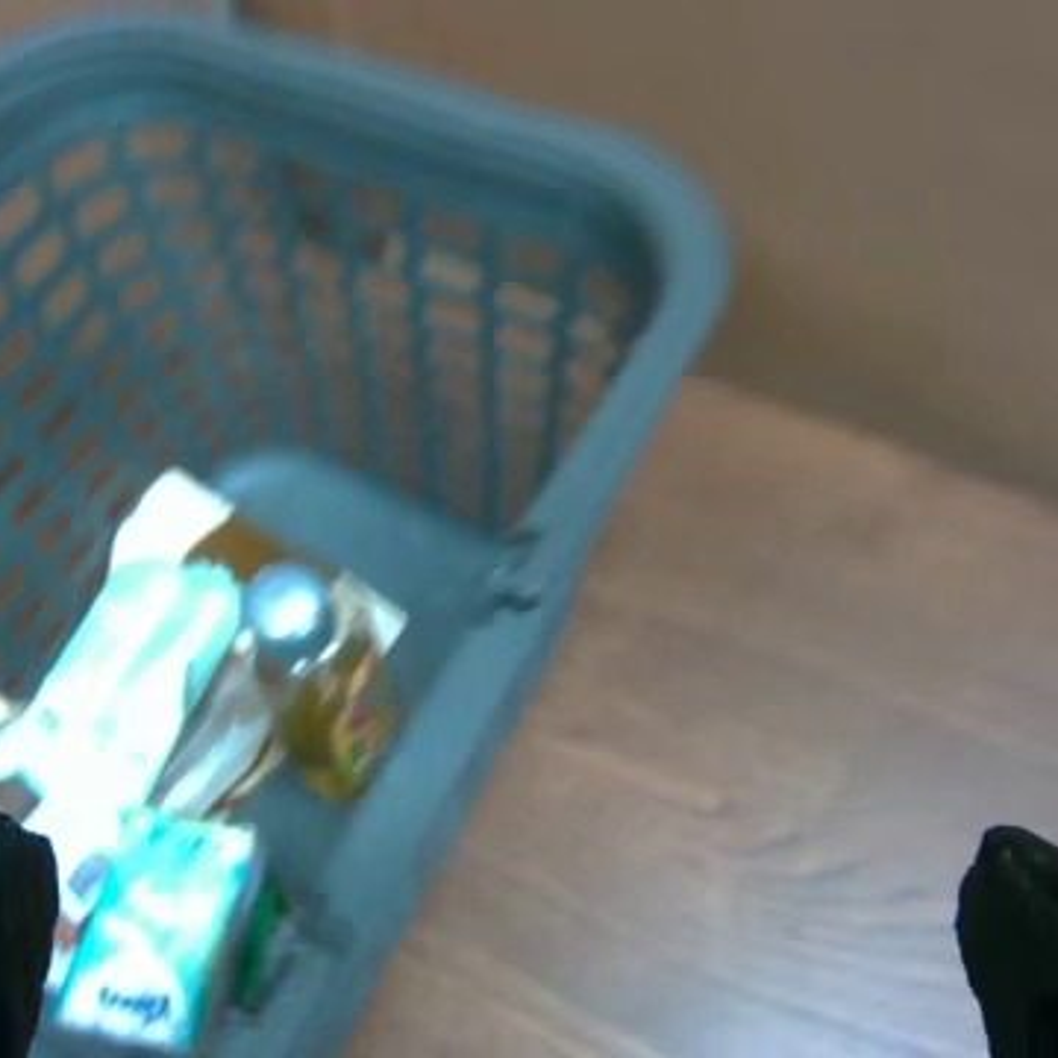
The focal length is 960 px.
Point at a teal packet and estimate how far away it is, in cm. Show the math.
Pixel: (151, 971)
Edges: (97, 904), (237, 959)
Size in pixels = √((237 - 97)² + (959 - 904)²) = 150 px
Real size ≈ 5.2 cm
Distance from the camera = focal length × real size / size in pixels = 960 × 5.2 / 150 = 33.3 cm
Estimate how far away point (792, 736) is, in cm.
50.4
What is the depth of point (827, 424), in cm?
61.0
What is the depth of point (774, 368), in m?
0.62
